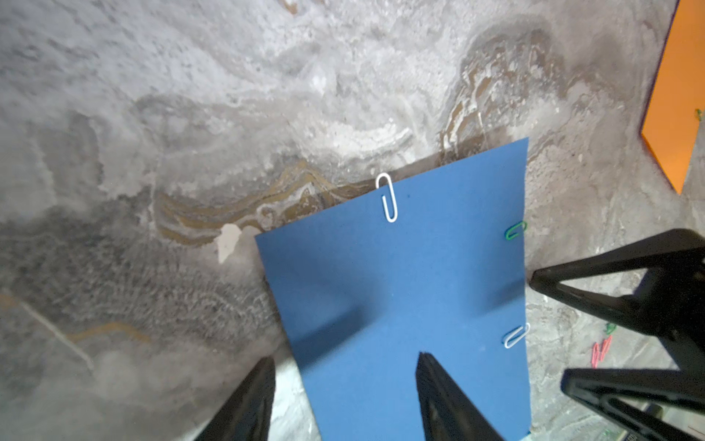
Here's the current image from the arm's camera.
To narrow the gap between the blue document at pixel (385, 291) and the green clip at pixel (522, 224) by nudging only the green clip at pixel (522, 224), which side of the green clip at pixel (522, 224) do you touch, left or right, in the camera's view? Right
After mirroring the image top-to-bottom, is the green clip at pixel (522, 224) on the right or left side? Right
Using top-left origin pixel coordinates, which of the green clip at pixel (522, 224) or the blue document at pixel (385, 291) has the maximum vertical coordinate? The blue document
